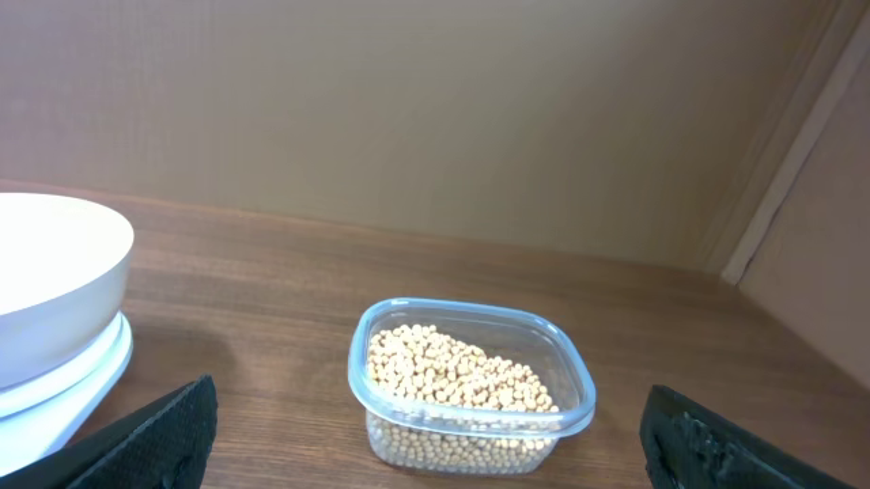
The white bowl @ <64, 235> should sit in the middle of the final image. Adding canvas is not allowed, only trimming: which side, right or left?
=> right
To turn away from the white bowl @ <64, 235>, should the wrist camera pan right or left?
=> right
